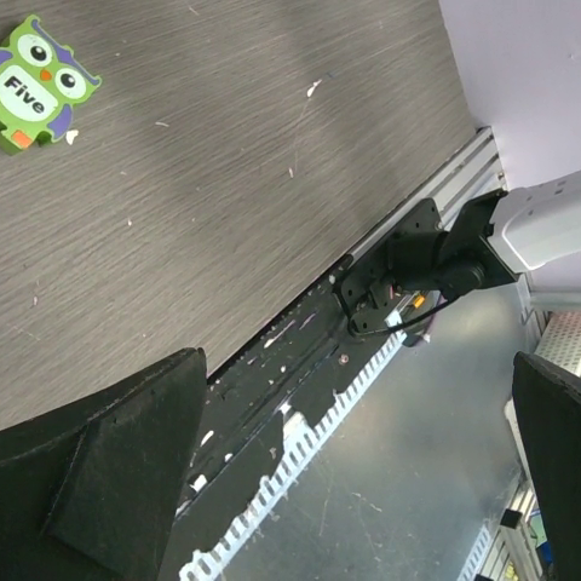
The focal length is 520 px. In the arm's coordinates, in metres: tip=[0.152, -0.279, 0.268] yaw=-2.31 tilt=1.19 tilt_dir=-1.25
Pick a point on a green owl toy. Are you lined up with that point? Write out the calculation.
Green owl toy: pixel (26, 75)
Where the gripper would land if lowered straight down: (31, 343)
Offset right in the picture ~ -0.018 m
Offset up in the picture ~ 0.150 m
Picture right, in the arm's axes = (cos(yaw), sin(yaw)) = (cos(-2.31), sin(-2.31)) = (-0.674, -0.739)
Picture up, in the arm's axes = (-sin(yaw), cos(yaw)) = (0.739, -0.674)
Move = offset right * picture right + offset up * picture up = -0.018 * (-0.674, -0.739) + 0.150 * (0.739, -0.674) = (0.123, -0.088) m
New position = tip + move = (0.152, -0.279) + (0.123, -0.088) = (0.275, -0.367) m
Length of the move = sqrt(0.123**2 + (-0.088)**2) = 0.151 m
Lined up (within 0.02 m)? 0.151 >= 0.02, so no
